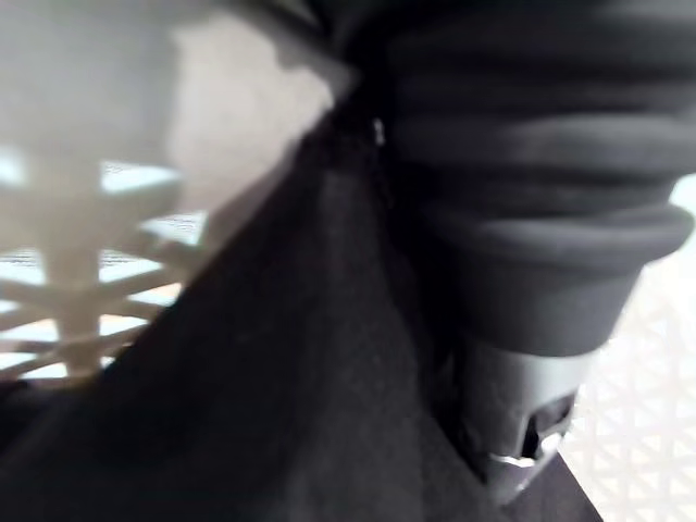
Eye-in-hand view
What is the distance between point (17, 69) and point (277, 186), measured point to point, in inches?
approximately 2.0 inches

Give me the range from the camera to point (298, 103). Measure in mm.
approximately 73 millimeters

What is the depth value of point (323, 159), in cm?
approximately 7.1 centimeters

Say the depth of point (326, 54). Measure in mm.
approximately 71 millimeters

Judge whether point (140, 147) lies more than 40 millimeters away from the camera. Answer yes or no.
yes

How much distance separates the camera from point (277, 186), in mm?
approximately 71 millimeters

